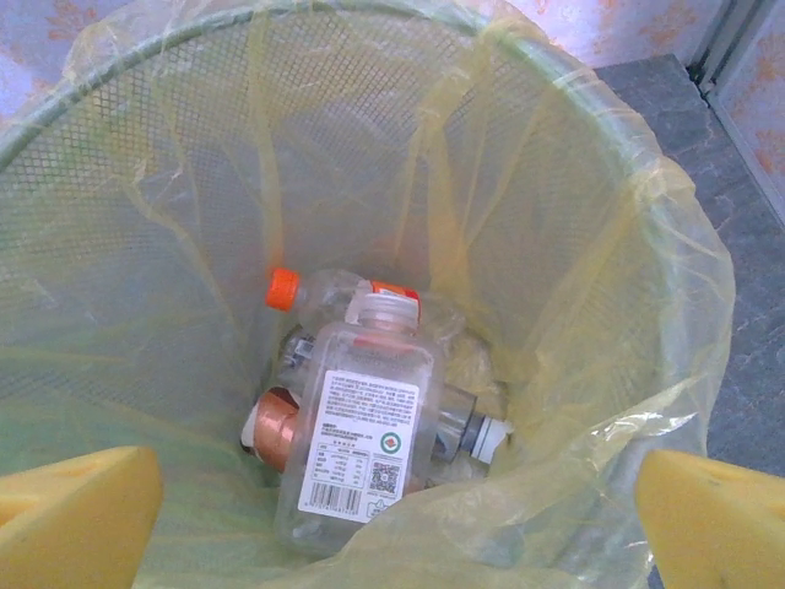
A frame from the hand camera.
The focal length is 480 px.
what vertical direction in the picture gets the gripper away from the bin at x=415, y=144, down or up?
down
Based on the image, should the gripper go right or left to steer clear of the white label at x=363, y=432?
right
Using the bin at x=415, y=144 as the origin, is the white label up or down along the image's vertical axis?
down
